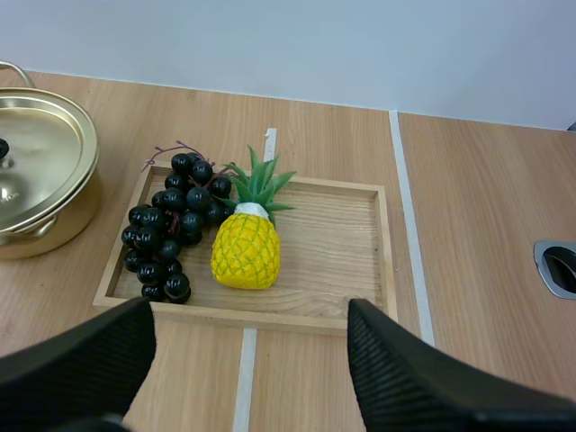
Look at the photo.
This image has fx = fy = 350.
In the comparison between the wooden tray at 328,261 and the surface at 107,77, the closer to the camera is the wooden tray at 328,261.
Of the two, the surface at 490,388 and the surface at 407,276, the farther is the surface at 407,276.
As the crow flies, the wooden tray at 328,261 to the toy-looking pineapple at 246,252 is 9.9 cm.
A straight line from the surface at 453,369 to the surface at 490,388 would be 0.9 cm long.
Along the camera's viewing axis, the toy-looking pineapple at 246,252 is 28.1 cm out.
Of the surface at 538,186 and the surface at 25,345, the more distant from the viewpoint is the surface at 538,186.
